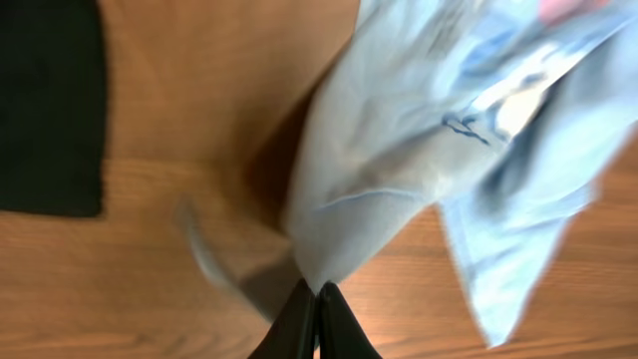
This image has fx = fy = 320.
In camera coordinates, the spot at (127, 180) has a depth of 26.2 cm.
From the look of it, the spot at (586, 183) is 26.7 cm from the camera.
Looking through the camera, the spot at (394, 187) is about 26.3 cm away.
Relative to the camera, the spot at (26, 98) sits at a depth of 23.8 cm.
The distance from the spot at (127, 180) to the spot at (586, 183) is 37.9 cm.
